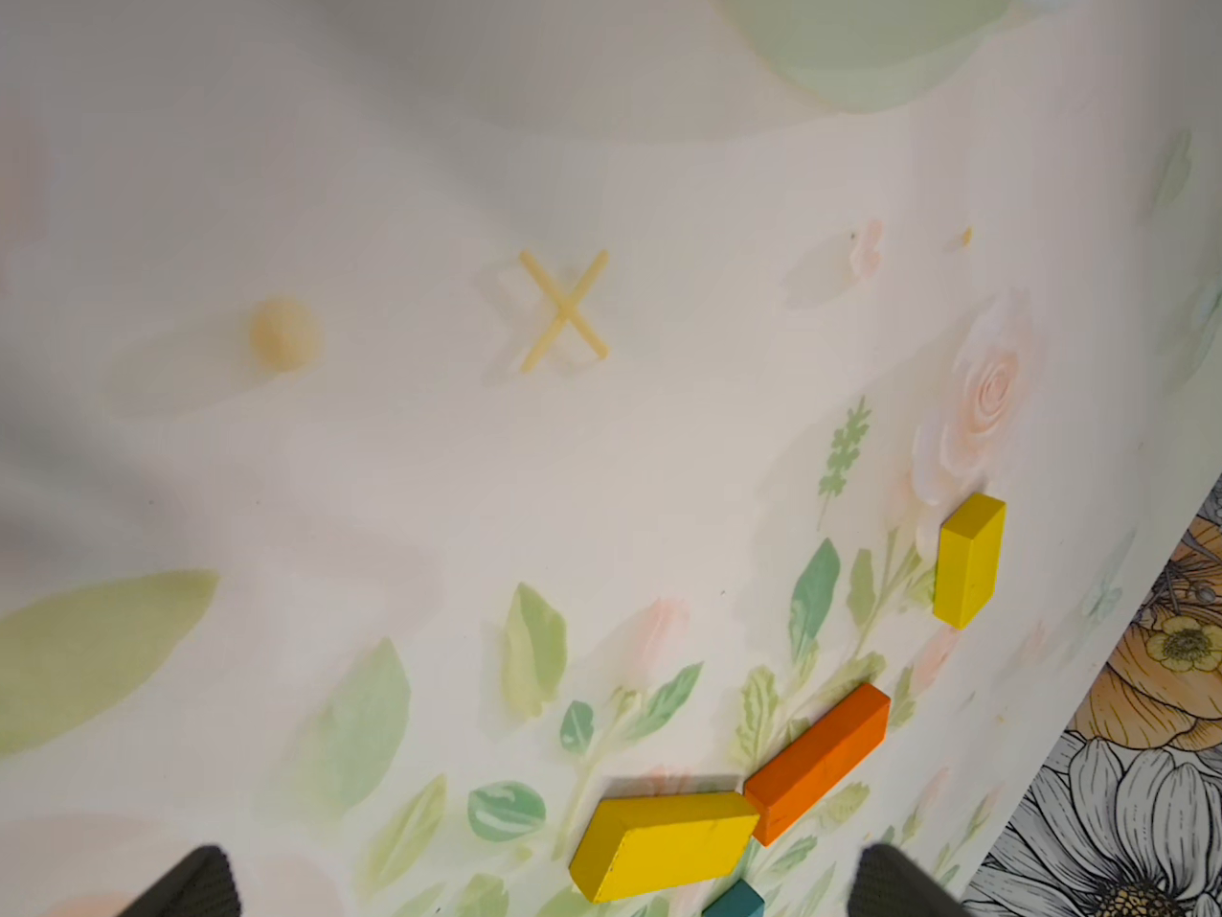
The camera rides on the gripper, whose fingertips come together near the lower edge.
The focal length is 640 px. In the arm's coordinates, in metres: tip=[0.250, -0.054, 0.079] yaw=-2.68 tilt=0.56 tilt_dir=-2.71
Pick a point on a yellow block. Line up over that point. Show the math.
Yellow block: pixel (658, 843)
Spot straight below the gripper: (389, 623)
Offset right in the image ≈ 0.079 m
Offset up in the image ≈ -0.114 m
Image right, in the arm's axes = (cos(yaw), sin(yaw)) = (cos(-2.68), sin(-2.68)) = (-0.895, -0.445)
Image up, in the arm's axes = (-sin(yaw), cos(yaw)) = (0.445, -0.895)
Move = offset right * image right + offset up * image up = 0.079 * (-0.895, -0.445) + (-0.114) * (0.445, -0.895) = (-0.121, 0.067) m
New position = tip + move = (0.250, -0.054) + (-0.121, 0.067) = (0.129, 0.013) m
Distance to move = sqrt((-0.121)^2 + 0.067^2) = 0.138 m
Already lined up (within 0.02 m)? 0.138 >= 0.02, so no
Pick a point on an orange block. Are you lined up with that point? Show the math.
Orange block: pixel (804, 771)
Spot straight below the gripper: (389, 623)
Offset right in the image ≈ 0.167 m
Offset up in the image ≈ -0.134 m
Image right, in the arm's axes = (cos(yaw), sin(yaw)) = (cos(-2.68), sin(-2.68)) = (-0.895, -0.445)
Image up, in the arm's axes = (-sin(yaw), cos(yaw)) = (0.445, -0.895)
Move = offset right * image right + offset up * image up = 0.167 * (-0.895, -0.445) + (-0.134) * (0.445, -0.895) = (-0.209, 0.046) m
New position = tip + move = (0.250, -0.054) + (-0.209, 0.046) = (0.041, -0.008) m
Distance to move = sqrt((-0.209)^2 + 0.046^2) = 0.214 m
Lined up (within 0.02 m)? 0.214 >= 0.02, so no
